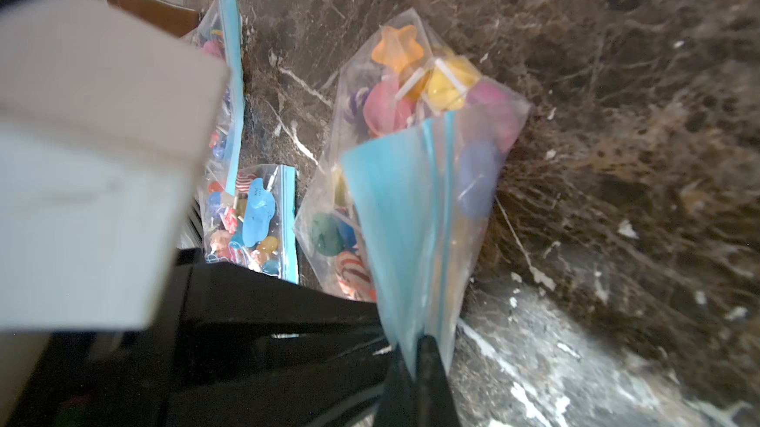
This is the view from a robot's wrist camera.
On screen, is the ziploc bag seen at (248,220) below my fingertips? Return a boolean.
False
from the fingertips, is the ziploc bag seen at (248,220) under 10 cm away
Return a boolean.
False
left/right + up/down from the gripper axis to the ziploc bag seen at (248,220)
15.4 cm to the left / 5.6 cm down
